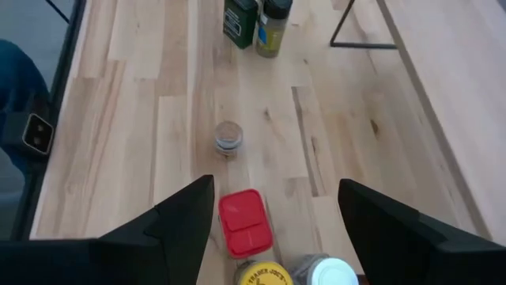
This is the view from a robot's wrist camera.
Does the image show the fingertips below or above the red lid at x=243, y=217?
above
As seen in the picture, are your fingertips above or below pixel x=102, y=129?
below
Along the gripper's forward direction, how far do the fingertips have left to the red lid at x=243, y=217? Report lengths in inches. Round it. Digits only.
5
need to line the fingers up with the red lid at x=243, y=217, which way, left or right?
left
